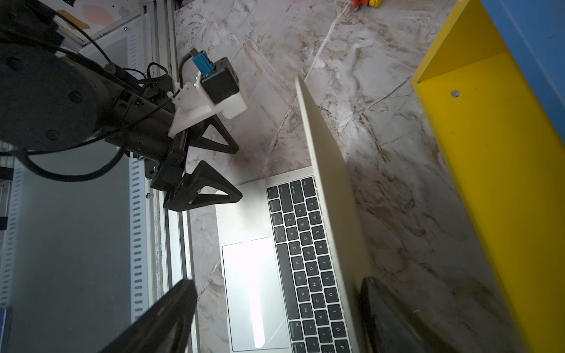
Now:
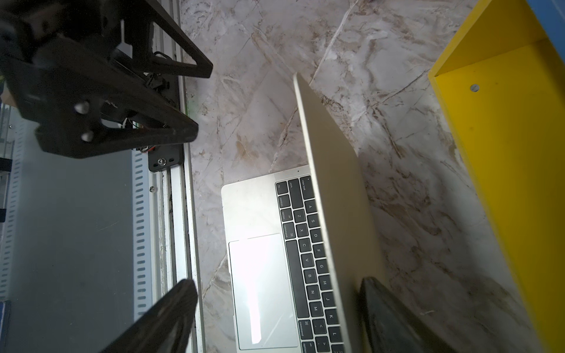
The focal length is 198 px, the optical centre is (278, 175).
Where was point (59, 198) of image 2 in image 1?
[59, 205]
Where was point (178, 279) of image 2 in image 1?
[175, 282]
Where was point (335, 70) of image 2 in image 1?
[323, 78]
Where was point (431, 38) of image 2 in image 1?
[414, 46]
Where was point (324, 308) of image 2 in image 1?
[314, 309]
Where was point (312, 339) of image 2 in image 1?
[303, 340]
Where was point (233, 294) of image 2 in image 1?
[226, 297]
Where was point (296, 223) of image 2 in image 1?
[286, 227]
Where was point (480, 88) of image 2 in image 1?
[460, 93]
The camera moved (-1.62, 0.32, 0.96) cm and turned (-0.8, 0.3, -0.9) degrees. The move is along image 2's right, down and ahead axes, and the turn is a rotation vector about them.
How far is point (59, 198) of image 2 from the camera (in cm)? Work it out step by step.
Same point in image 1: (59, 205)
Lens distortion: small
Without the rotation = (59, 205) rotated by (0.8, -0.3, 0.9) degrees = (57, 199)
Shift in x = 57 − 59 = -2 px, too small to triangulate
Depth by eye ≈ 43.1 cm
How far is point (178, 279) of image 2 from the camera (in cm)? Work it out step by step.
Same point in image 1: (175, 282)
Lens distortion: small, but non-square pixels can throw off triangulation
Depth by eye ≈ 32.7 cm
